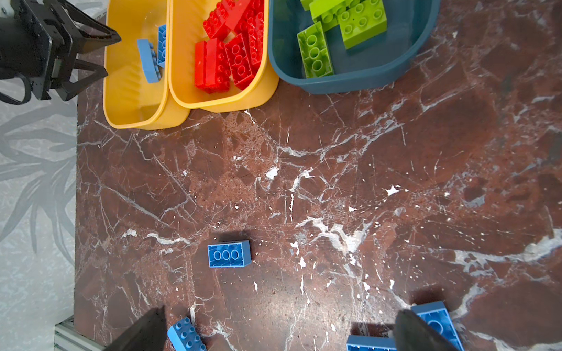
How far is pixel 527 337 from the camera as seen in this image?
0.214m

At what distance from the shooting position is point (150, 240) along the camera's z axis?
43.7 centimetres

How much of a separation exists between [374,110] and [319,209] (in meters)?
0.132

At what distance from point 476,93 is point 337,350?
314 millimetres

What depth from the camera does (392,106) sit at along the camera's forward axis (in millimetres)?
276

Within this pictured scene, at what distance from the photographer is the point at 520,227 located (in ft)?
0.731

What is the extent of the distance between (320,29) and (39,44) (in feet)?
1.069

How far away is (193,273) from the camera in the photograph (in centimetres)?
38.8

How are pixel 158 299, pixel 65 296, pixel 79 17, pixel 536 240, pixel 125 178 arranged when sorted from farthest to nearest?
pixel 65 296 → pixel 125 178 → pixel 158 299 → pixel 79 17 → pixel 536 240

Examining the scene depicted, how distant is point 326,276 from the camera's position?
295mm

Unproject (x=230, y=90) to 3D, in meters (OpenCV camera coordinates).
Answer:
(-0.080, -0.124, 0.371)

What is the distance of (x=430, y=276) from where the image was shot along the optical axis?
249 mm

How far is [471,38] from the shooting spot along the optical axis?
250 mm

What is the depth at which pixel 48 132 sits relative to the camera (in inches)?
23.13

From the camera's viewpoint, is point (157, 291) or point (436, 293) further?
point (157, 291)

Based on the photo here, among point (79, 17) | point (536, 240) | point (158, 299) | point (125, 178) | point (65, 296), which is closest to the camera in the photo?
point (536, 240)

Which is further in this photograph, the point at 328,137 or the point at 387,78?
the point at 328,137

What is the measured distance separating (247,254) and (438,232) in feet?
0.777

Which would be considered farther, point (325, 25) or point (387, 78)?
point (325, 25)

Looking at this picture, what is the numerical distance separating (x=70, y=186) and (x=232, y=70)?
0.597 meters

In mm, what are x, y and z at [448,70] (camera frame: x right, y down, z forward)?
(178, -103, 256)

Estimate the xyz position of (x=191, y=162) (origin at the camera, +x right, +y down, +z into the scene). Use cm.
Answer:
(-15.7, -2.0, 40.4)

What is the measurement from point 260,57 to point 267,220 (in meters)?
0.216
